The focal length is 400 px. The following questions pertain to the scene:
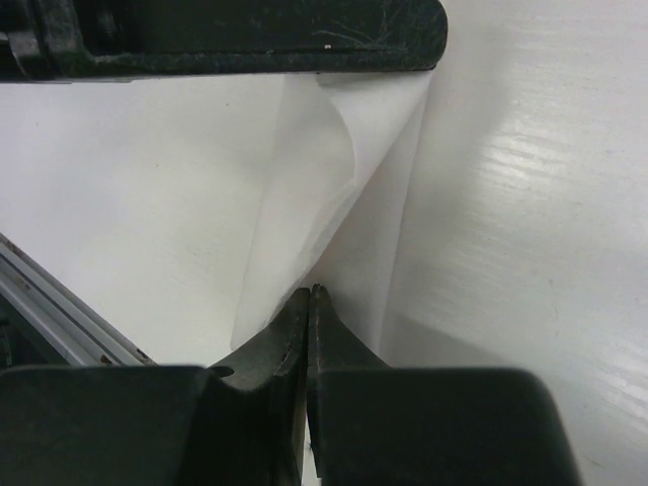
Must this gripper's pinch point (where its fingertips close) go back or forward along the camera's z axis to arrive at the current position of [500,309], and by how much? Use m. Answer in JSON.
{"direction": "back", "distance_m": 0.023}

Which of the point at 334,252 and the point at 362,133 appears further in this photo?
the point at 334,252

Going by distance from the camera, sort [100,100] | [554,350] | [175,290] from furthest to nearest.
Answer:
[100,100] > [175,290] > [554,350]

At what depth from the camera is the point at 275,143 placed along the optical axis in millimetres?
172

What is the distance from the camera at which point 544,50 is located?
0.381 feet

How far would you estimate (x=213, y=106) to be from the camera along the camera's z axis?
0.649 ft

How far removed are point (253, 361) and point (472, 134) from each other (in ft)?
0.323

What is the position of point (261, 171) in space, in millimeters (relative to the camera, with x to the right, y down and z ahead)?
(-29, -34, 181)

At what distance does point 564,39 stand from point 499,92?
0.068 feet

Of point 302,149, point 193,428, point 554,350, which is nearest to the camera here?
point 193,428

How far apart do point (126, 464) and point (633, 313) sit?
12.5 centimetres

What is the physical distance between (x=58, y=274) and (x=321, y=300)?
0.270 metres

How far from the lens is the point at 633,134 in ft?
0.345

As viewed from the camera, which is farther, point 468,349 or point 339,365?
point 468,349

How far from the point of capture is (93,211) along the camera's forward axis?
271 millimetres

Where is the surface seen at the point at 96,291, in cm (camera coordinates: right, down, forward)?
(-15.7, 3.1, 27.2)

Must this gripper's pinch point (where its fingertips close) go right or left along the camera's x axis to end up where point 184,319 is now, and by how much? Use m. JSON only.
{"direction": "left", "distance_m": 0.072}

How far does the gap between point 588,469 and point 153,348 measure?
21.6cm

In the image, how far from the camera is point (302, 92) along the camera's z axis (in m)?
0.163

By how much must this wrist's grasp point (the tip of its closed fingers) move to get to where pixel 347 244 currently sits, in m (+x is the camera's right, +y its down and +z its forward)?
(0.013, -0.020, 0.003)

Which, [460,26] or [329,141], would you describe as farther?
[329,141]

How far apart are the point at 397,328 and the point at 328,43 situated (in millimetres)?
100

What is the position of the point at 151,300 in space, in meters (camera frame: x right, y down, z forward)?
(-0.103, 0.032, 0.236)

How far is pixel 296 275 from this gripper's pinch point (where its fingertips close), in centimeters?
1.4

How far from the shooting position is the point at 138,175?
238mm

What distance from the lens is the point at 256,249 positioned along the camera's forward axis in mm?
179

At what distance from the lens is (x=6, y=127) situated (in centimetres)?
35.3
